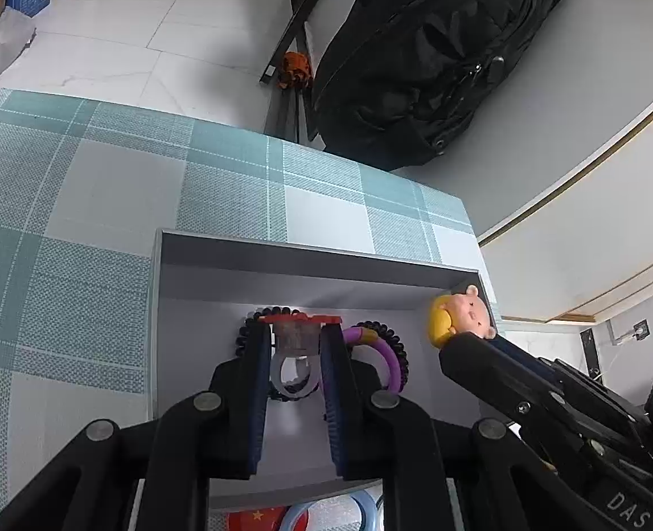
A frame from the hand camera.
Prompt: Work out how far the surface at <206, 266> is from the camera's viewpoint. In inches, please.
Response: 5.6 inches

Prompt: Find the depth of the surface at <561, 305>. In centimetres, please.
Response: 86.9 centimetres

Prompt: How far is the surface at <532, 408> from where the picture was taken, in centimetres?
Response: 9.8 centimetres

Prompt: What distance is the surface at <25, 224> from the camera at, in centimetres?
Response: 13.2 centimetres

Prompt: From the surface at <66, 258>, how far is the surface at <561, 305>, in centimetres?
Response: 111.2 centimetres

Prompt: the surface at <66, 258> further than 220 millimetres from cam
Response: no

